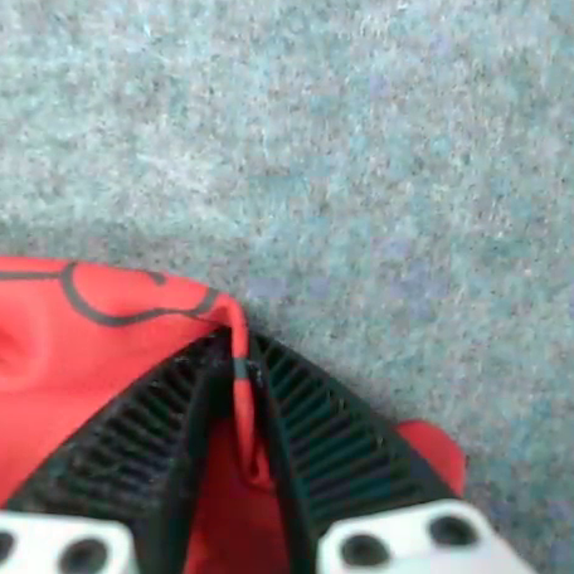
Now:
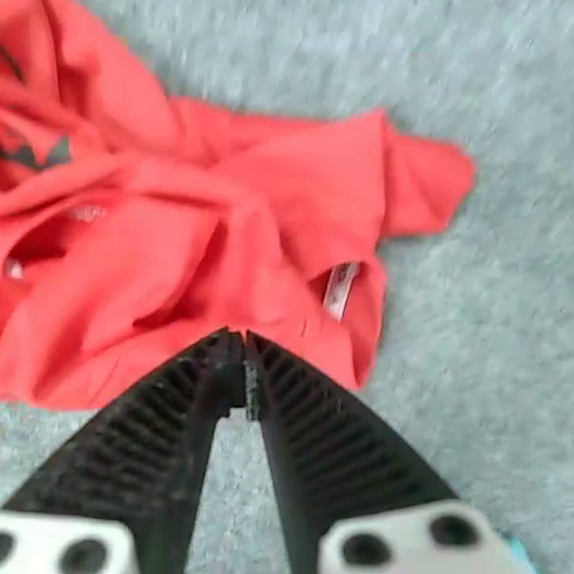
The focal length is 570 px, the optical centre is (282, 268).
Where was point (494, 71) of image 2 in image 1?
[445, 292]
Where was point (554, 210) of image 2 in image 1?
out of view
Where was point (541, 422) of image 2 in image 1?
out of view
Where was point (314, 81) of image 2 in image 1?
hidden
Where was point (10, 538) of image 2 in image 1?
on the gripper
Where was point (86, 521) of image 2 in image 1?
on the gripper
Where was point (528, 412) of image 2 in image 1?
out of view
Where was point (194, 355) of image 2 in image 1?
on the gripper
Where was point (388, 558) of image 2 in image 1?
on the gripper
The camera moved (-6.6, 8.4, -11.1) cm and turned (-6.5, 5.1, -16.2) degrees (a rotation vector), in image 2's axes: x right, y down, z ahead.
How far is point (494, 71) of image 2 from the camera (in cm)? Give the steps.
Match in image 1: (445, 292)
Lens distortion: small
Without the rotation = (445, 292) rotated by (6.5, -5.1, 16.2) degrees = (388, 265)
Parallax in y = 265 - 71 = 194 px
Pixels from centre = 265 - 268 = -3 px
Depth = (focal length * move down - pixels from centre * move ahead) / parallax = (570 * 8.4 - (-3) * (-11.1)) / 194 = (4788 - 33.3) / 194 = 4754.7 / 194 = 24.5 cm
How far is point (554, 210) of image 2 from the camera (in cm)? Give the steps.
Match in image 1: out of view, so can't triangulate
Depth: about 26.1 cm
